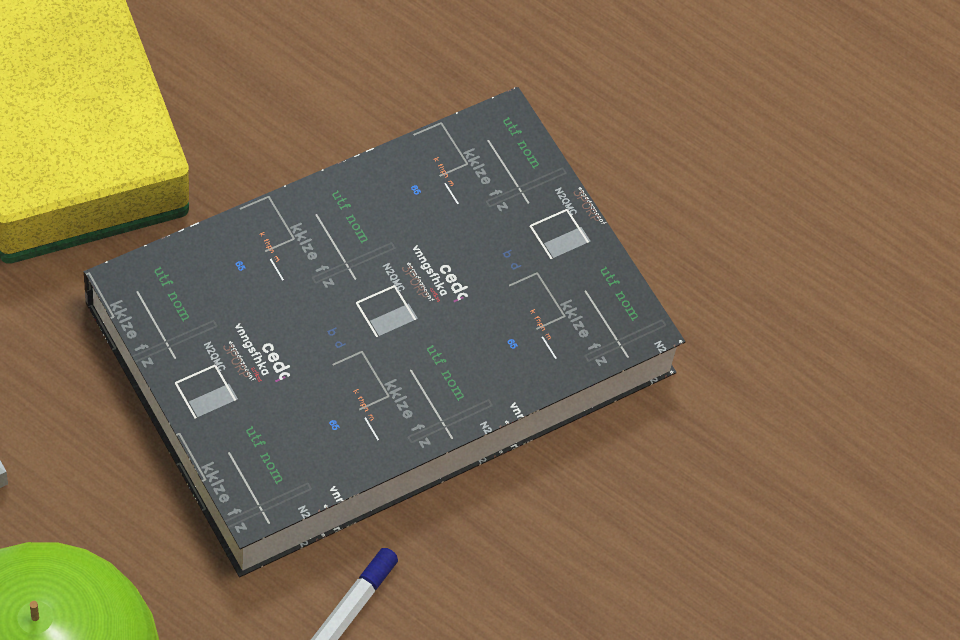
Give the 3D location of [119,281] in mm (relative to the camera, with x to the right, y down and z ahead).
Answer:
(-127, -14, 1050)

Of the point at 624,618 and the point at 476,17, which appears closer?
the point at 624,618

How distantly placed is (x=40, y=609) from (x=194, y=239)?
0.578 feet

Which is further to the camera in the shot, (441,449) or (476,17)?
(476,17)

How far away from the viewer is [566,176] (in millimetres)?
1086

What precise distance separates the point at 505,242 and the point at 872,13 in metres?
0.194

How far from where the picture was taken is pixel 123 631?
94.5 centimetres

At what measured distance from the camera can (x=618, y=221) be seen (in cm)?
110.7

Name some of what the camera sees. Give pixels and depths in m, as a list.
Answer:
- book (380, 327): 1.049 m

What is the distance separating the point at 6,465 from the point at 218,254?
0.105 m

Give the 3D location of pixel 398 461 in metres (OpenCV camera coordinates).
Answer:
(-0.028, 0.049, 1.024)

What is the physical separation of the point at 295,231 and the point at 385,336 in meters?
0.053

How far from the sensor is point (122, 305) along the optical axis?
1045 mm

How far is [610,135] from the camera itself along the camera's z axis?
1.125 meters

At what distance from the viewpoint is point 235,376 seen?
3.397 ft

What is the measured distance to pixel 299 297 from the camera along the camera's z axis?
1.053m

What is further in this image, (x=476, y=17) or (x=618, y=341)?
(x=476, y=17)

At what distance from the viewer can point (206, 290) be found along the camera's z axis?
1.051 m
